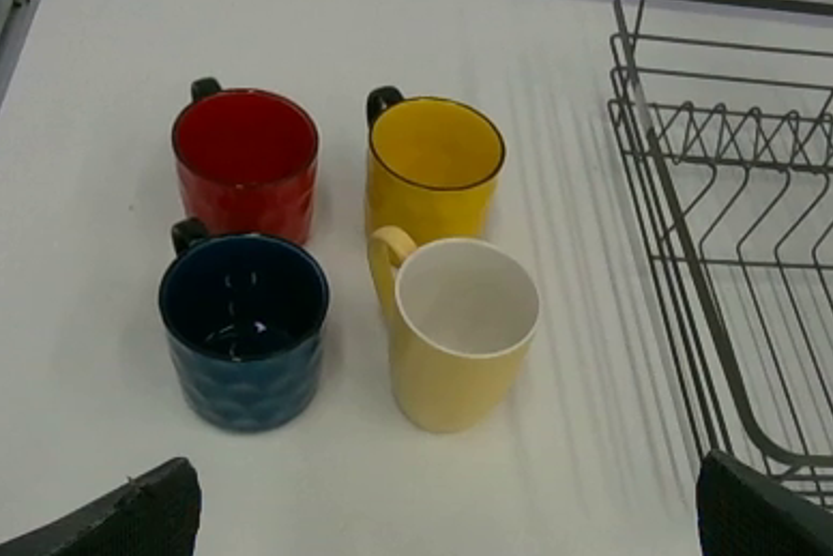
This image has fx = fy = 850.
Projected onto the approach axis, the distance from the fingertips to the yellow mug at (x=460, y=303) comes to 0.272 metres.
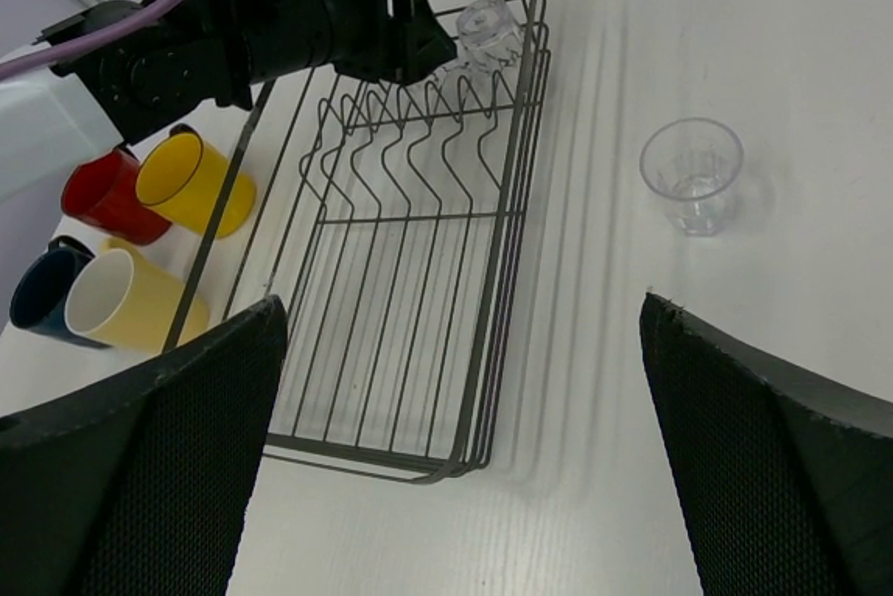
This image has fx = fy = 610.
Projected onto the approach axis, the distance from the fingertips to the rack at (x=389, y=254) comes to 0.248 metres.
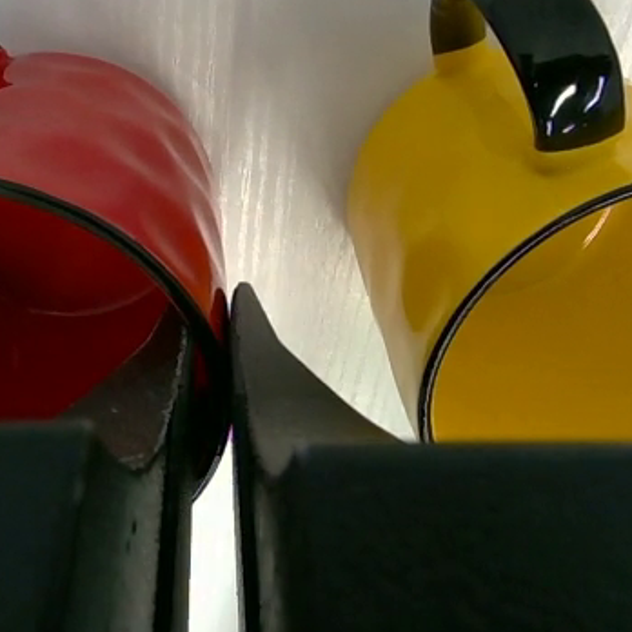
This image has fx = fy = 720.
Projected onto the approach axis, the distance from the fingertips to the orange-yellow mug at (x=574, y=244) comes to 0.044 metres.
